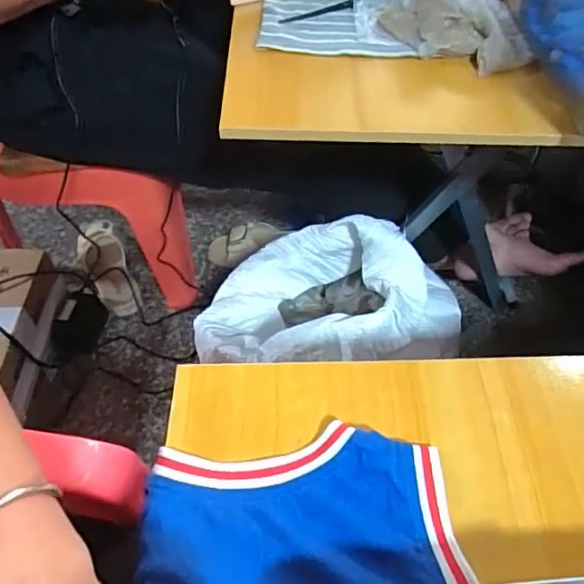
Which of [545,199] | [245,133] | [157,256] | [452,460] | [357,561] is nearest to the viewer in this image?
[357,561]

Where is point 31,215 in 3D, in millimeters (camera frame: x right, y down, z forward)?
(-557, -166, 1160)

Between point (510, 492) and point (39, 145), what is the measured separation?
684mm

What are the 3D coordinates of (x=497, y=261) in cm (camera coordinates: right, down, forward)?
(40.0, -6.0, 99.1)

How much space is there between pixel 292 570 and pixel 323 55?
0.473 metres

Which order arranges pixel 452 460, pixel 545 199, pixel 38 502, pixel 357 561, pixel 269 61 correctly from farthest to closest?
1. pixel 545 199
2. pixel 269 61
3. pixel 452 460
4. pixel 357 561
5. pixel 38 502

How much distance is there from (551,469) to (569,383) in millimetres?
66

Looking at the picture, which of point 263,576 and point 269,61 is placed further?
point 269,61

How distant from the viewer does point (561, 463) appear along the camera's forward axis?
0.339 meters

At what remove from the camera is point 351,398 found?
352 mm

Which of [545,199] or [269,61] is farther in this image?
[545,199]

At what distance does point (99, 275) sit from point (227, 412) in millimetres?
713

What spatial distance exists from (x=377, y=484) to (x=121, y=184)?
1.937 ft

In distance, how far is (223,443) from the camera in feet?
1.118

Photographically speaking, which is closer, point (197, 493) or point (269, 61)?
point (197, 493)

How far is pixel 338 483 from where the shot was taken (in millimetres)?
317

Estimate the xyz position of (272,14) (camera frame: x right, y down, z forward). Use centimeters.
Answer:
(-2.1, -31.4, 57.5)

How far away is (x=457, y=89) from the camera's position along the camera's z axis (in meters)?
0.536

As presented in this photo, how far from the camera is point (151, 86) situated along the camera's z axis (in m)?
0.682

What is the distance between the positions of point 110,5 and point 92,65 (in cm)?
7.6

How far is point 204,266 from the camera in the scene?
1.048 m

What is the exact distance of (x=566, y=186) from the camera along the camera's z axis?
1.235 metres

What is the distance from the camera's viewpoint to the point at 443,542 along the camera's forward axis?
305 millimetres
